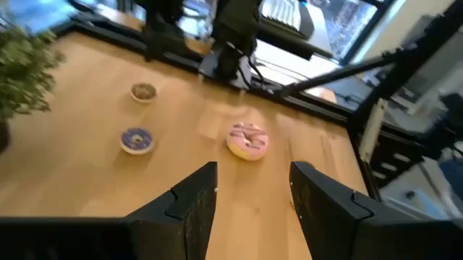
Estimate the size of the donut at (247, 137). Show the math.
Actual size: about 7.5 cm
Edges: (229, 132), (266, 150)
Size in the image = sqrt((266 - 229)^2 + (150 - 132)^2) = 41 px
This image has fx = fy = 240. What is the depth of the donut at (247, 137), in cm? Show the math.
Depth = focal length * actual size / size in the image = 240 * 7.5 / 41 = 43.9 cm
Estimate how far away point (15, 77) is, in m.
0.22
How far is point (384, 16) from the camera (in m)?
2.67
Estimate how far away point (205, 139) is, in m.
0.44
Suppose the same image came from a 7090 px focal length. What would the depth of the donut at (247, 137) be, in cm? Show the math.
Depth = focal length * actual size / size in the image = 7090 * 7.5 / 41 = 1297.0 cm
